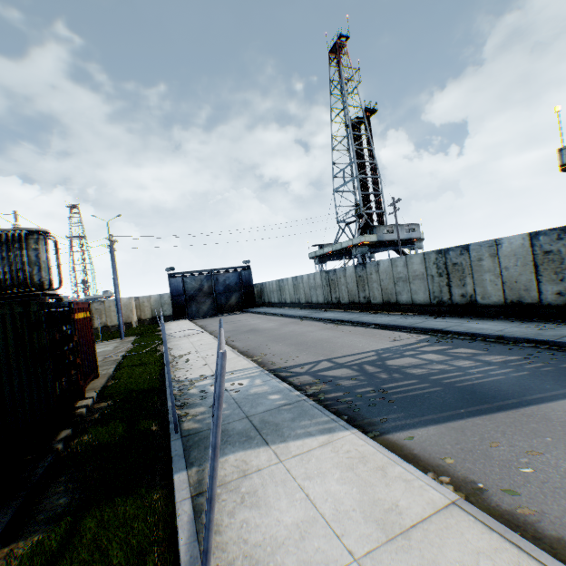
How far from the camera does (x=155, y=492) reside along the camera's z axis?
427 centimetres

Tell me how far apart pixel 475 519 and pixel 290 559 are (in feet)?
6.37

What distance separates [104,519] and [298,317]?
20929 mm

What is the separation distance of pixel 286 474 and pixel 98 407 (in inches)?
277

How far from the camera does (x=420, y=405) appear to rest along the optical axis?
6061 millimetres

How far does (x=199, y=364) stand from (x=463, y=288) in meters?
12.6

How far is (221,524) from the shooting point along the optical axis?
337 centimetres

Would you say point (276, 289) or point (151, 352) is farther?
point (276, 289)

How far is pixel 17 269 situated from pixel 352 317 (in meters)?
17.4

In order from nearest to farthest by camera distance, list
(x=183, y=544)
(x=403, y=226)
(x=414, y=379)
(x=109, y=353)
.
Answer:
(x=183, y=544), (x=414, y=379), (x=109, y=353), (x=403, y=226)

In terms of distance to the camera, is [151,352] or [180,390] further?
[151,352]

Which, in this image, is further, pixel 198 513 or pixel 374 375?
pixel 374 375

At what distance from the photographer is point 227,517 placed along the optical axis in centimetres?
346

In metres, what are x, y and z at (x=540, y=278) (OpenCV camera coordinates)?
(9.85, -0.18, 11.23)

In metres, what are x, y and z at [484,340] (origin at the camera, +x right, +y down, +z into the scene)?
(7.06, 2.03, 10.25)

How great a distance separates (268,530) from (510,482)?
122 inches

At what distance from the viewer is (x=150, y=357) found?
1410 centimetres

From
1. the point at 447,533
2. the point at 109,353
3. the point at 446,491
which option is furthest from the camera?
the point at 109,353

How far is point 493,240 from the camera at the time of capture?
12.6 meters

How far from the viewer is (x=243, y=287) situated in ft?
134

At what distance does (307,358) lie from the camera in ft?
35.8

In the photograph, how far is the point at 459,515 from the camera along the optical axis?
10.1 ft

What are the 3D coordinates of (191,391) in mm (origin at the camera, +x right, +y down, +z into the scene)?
(-2611, 3107, 8268)
